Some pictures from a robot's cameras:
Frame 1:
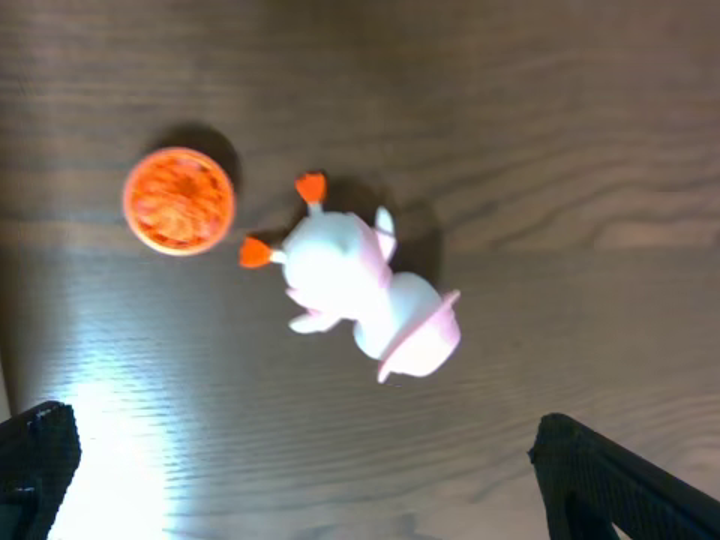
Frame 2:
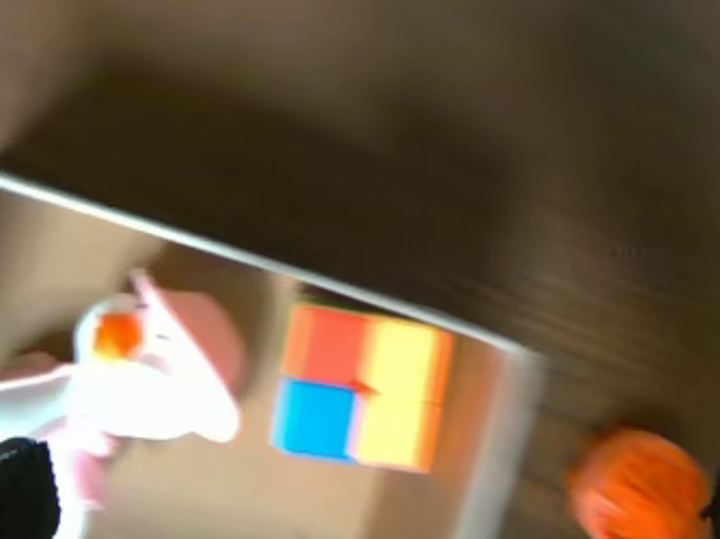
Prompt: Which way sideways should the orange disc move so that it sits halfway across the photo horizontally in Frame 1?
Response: Right.

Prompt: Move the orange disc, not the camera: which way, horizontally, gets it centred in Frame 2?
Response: Left.

